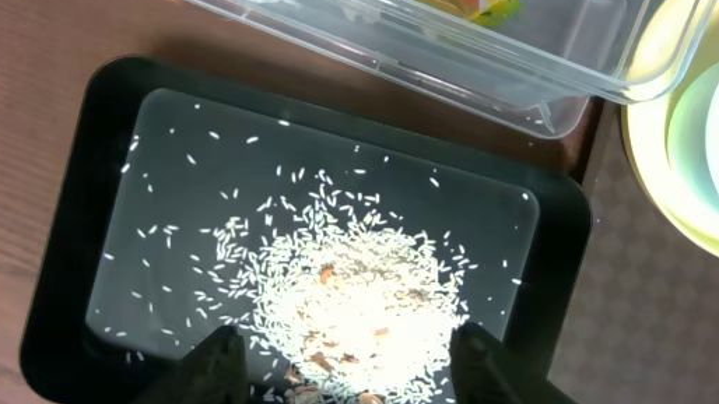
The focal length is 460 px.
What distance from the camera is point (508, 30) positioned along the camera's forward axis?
26.7cm

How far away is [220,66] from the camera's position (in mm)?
264

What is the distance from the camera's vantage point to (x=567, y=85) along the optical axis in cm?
18.1

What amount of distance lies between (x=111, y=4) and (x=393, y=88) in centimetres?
17.6

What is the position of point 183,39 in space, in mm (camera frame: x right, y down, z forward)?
(-104, -96, 262)

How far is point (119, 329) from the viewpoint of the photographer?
27.0 cm

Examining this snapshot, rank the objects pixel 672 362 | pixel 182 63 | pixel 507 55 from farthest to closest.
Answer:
1. pixel 672 362
2. pixel 182 63
3. pixel 507 55

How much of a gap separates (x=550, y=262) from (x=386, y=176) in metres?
0.11

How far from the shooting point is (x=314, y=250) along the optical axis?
10.66 inches

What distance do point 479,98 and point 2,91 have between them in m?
0.28

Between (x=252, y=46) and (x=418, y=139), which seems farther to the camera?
(x=252, y=46)

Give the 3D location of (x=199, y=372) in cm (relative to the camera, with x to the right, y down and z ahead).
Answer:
(-2.7, 2.9, 7.6)

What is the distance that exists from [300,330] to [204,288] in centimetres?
6.2

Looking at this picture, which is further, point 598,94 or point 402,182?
point 402,182

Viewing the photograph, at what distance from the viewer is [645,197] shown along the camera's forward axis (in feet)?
0.91

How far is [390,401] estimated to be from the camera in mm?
279

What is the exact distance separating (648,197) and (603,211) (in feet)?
0.09

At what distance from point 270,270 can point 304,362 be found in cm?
5.9

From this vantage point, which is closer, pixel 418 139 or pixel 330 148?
pixel 418 139

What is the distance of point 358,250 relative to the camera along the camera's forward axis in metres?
0.27

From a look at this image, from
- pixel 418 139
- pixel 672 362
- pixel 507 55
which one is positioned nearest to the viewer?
pixel 507 55

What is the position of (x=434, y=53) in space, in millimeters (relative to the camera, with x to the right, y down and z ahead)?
(41, -82, 251)

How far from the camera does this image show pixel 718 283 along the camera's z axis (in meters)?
0.28
